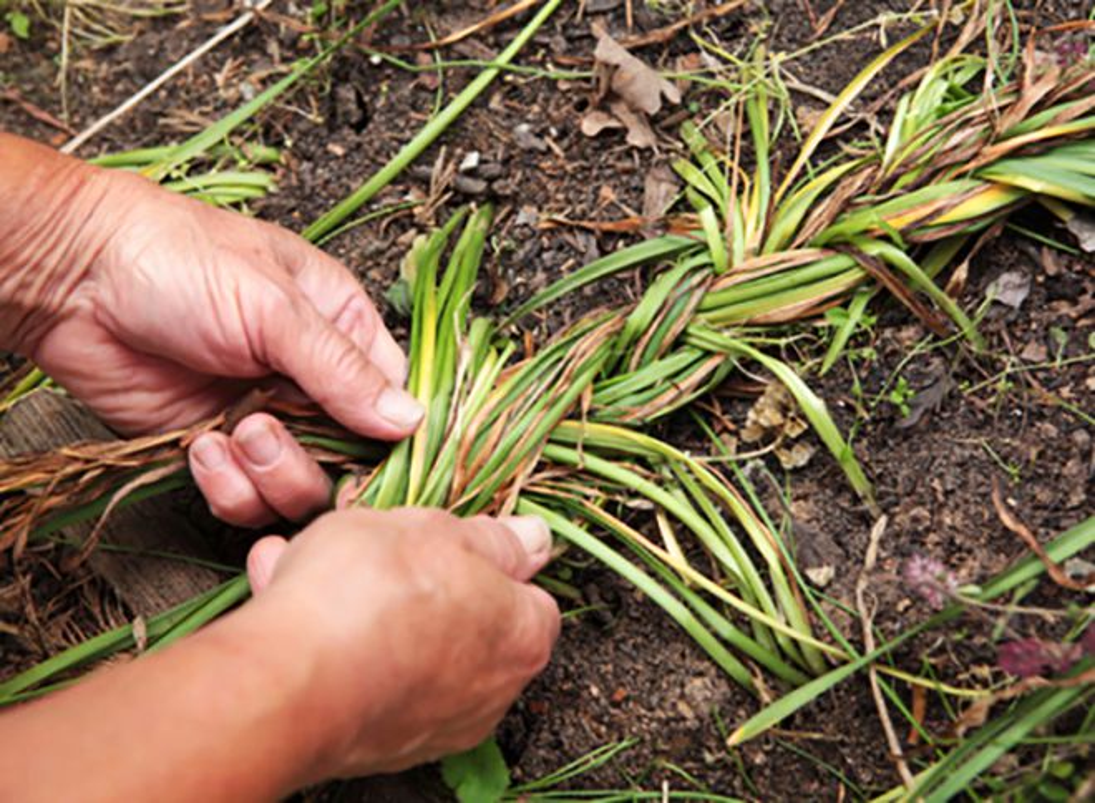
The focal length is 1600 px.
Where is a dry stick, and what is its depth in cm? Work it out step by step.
Pixel: (870, 649)
Edges: (873, 526), (910, 788)
Size in the image = √((910 − 873)² + (788 − 526)²) = 265 px
Physical size ≈ 11.0 cm
Distance from the camera = focal length × physical size / size in the image = 1600 × 11.0 / 265 = 66.4 cm
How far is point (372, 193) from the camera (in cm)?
78.1
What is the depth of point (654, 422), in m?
0.71
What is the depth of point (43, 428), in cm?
74.1
